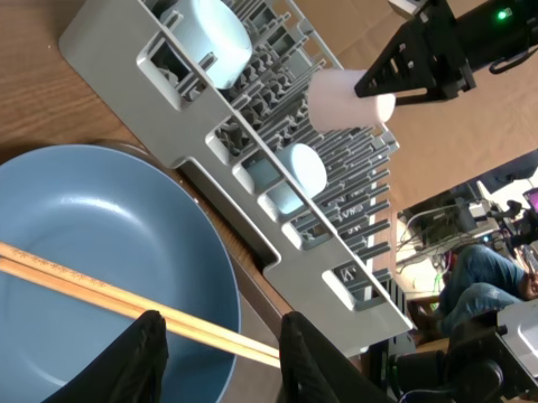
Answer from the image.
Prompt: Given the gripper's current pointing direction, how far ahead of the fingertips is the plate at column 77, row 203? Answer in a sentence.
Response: For the fingertips to be even with the plate at column 77, row 203, the arm must advance 17.7 cm.

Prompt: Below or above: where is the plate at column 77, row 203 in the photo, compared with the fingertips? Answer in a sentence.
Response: In the photo, the plate at column 77, row 203 is above the fingertips.

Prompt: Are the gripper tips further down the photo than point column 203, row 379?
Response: No.

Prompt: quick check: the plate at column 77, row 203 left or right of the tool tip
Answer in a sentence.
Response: Relative to the end effector, the plate at column 77, row 203 falls on the left.

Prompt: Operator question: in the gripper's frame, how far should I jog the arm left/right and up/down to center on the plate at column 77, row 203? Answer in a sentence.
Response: The in-plane displacement from the gripper axis to the plate at column 77, row 203 amounts to 10.9 cm to the left and 5.0 cm down.

